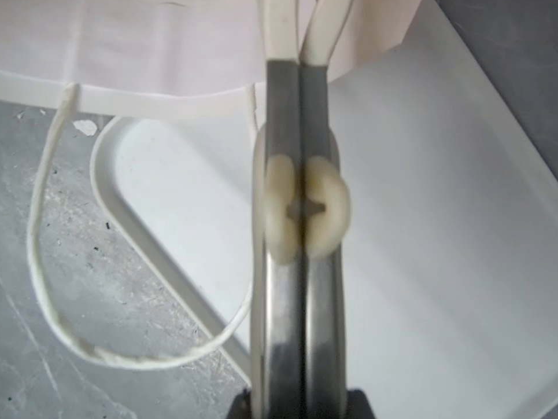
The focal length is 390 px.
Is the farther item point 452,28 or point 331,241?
point 452,28

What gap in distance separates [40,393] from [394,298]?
0.232 m

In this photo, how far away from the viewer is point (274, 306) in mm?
72

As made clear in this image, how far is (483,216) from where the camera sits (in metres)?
0.245

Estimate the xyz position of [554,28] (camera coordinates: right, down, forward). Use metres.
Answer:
(0.175, -0.108, 0.233)

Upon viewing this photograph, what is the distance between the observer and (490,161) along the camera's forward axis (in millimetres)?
240

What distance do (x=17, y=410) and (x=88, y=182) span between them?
0.145 metres

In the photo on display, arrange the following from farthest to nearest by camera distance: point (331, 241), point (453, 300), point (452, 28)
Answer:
point (453, 300), point (452, 28), point (331, 241)

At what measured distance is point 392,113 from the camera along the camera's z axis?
235mm

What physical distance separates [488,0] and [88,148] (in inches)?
10.21

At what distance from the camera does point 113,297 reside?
251mm

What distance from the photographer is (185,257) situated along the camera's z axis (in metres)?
0.246

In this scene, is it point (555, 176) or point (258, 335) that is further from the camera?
point (555, 176)

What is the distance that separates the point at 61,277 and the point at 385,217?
0.672 ft

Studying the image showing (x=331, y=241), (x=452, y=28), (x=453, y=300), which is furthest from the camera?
(x=453, y=300)

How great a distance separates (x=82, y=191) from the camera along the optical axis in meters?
0.242

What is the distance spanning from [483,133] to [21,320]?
308 millimetres

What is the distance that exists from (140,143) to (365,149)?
0.446ft

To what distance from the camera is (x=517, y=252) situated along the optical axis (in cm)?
24.8

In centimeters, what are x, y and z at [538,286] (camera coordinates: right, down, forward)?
(17.1, 4.7, 25.1)

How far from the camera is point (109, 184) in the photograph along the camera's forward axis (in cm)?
23.8

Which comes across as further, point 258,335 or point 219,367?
point 219,367

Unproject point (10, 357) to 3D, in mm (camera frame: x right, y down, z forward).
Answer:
(-167, 86, 256)
